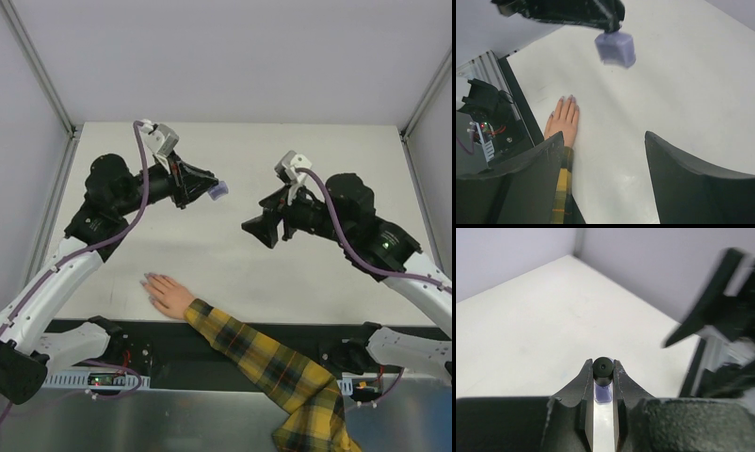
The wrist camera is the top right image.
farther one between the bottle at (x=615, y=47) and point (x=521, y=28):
point (x=521, y=28)
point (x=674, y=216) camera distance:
89 mm
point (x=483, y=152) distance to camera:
508 mm
